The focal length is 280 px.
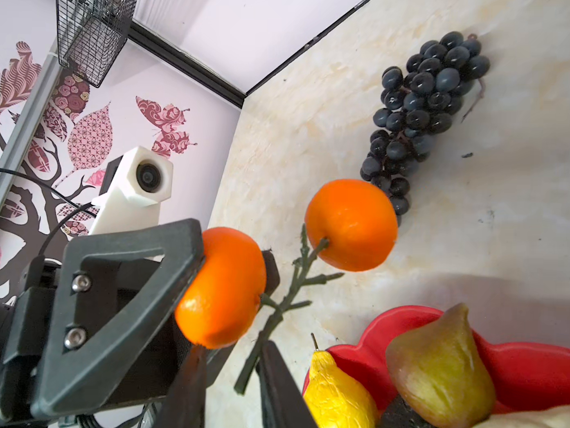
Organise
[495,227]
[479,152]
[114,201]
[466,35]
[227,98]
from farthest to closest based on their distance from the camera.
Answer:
[227,98], [466,35], [479,152], [495,227], [114,201]

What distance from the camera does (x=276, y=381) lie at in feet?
0.250

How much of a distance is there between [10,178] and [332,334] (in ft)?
2.055

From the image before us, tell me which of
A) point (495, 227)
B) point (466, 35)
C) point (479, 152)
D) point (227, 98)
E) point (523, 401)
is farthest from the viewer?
point (227, 98)

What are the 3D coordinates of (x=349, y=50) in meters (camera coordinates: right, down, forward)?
(0.098, -0.245, 0.459)

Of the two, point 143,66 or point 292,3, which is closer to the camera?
point 292,3

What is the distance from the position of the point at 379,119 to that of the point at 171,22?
23.14 inches

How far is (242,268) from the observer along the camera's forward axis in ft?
0.316

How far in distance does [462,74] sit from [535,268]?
162 millimetres

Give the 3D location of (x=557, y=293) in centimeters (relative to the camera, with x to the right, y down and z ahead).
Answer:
(16.9, 4.6, 21.4)

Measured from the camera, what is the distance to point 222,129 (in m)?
0.782

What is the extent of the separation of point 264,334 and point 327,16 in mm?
595

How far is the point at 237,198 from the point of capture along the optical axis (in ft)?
1.963

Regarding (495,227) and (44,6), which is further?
(44,6)

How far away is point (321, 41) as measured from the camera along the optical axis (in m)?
0.534

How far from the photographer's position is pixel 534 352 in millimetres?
174

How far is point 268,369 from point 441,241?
0.777 ft

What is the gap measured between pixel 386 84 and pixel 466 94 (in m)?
0.071

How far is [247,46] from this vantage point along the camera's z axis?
0.638m

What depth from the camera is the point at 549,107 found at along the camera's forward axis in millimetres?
248

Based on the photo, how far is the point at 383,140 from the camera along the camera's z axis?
29.8cm

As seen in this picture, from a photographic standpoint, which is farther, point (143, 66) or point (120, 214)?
point (143, 66)

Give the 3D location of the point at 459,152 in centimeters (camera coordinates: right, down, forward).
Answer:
(15.4, -5.3, 28.5)
